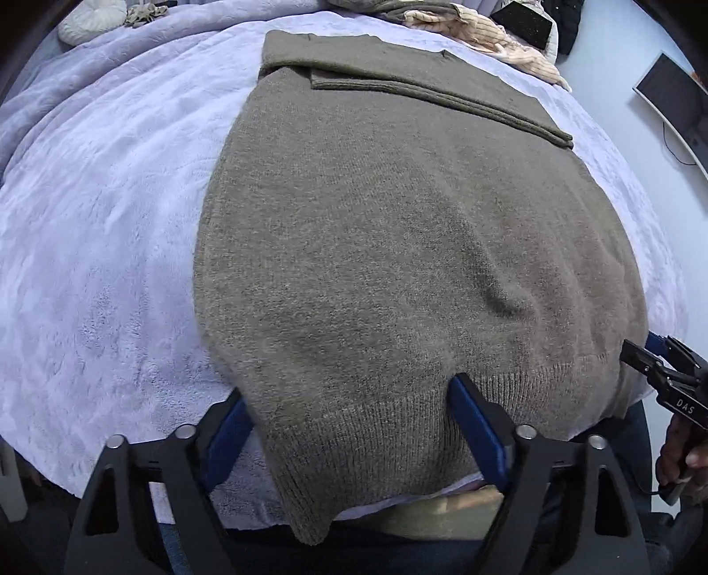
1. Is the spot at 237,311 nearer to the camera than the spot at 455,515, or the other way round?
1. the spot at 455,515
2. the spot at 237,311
2
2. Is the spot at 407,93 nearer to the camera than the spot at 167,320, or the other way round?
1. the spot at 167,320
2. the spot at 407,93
1
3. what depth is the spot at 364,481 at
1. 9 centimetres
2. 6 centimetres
1
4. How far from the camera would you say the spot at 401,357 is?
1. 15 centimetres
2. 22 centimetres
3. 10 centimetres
3
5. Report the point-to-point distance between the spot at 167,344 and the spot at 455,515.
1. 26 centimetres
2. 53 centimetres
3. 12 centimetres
1
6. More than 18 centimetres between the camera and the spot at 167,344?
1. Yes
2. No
2
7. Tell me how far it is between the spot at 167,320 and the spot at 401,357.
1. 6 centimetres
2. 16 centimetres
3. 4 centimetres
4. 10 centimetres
4
